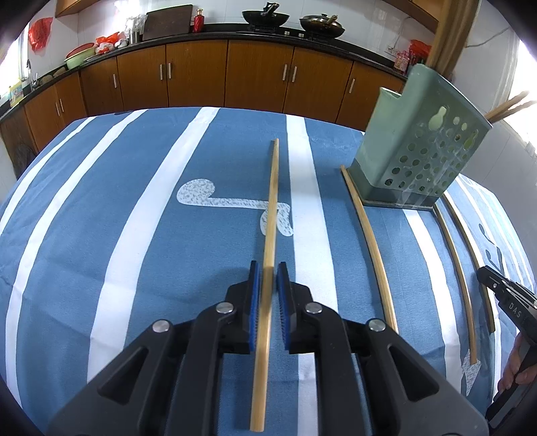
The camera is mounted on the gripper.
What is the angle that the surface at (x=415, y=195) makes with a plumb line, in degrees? 4°.
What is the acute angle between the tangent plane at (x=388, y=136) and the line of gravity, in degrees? 2°.
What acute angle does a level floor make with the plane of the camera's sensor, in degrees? 40°.
